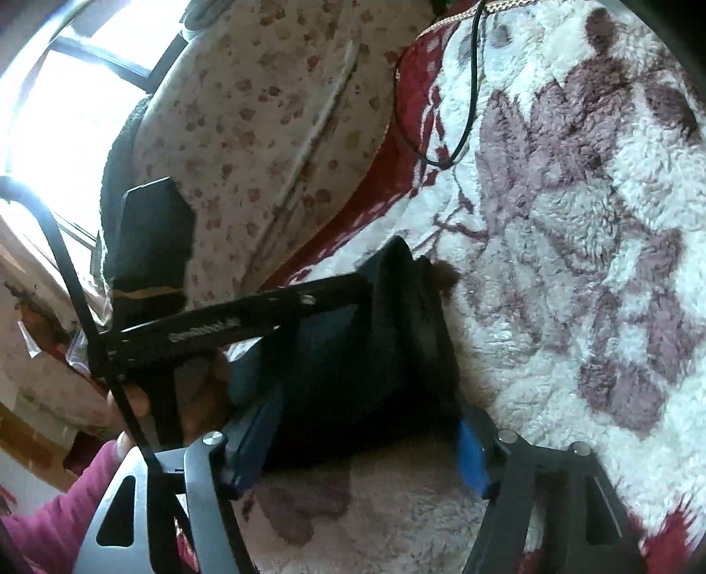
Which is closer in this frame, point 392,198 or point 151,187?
point 151,187

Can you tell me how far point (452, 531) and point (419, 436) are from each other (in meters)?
0.047

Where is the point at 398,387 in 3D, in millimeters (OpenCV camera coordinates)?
(18, 30, 109)

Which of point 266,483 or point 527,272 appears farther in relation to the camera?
point 266,483

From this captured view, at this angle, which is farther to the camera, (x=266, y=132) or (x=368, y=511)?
(x=266, y=132)

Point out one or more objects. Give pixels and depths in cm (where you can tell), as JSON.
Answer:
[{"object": "pants", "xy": [388, 345], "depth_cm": 12.0}, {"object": "cream flowered cushion", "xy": [264, 132], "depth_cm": 37.5}, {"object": "window", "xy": [66, 88]}]

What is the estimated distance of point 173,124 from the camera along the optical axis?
0.368 m

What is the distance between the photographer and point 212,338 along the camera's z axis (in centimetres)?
10.7

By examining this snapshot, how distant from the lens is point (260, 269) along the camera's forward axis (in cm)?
47.0

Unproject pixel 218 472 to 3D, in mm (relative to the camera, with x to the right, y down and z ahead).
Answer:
(-41, 47, 64)

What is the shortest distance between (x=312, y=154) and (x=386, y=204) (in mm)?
166

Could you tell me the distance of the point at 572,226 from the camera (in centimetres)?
7.5

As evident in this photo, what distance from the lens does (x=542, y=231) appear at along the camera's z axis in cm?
9.6

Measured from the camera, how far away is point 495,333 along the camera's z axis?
4.47 inches

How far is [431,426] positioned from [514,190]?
0.404 ft

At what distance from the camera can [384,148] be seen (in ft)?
1.024

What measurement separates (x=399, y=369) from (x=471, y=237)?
0.335 ft

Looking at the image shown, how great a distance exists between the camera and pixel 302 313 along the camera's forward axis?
0.423 ft
